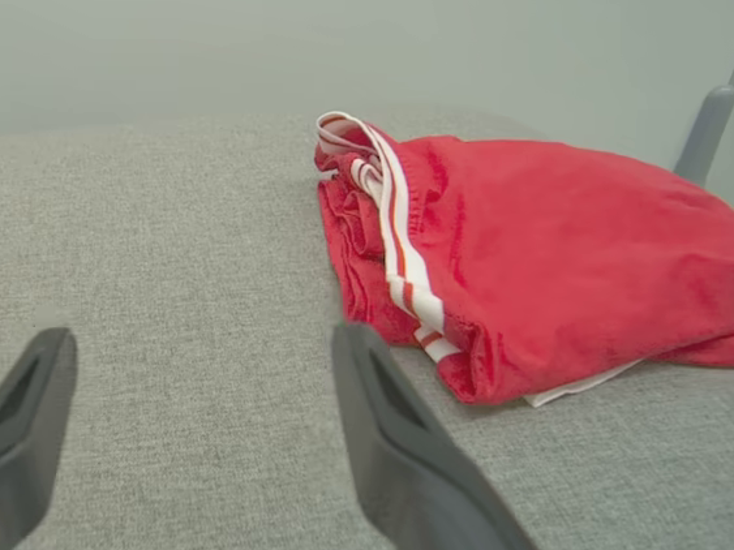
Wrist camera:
> What distance is pixel 296,177 from the camera at?
369 millimetres.
> Work out how far pixel 539,486 is from the camera's viewpoint.
220 millimetres.
> How far from the camera would you say pixel 192,490 is?
193 millimetres.
> Distance between pixel 296,177 and pixel 539,486 please
212 millimetres.
> Kindly provide the distance between pixel 59,81 and pixel 645,197.
603 millimetres.
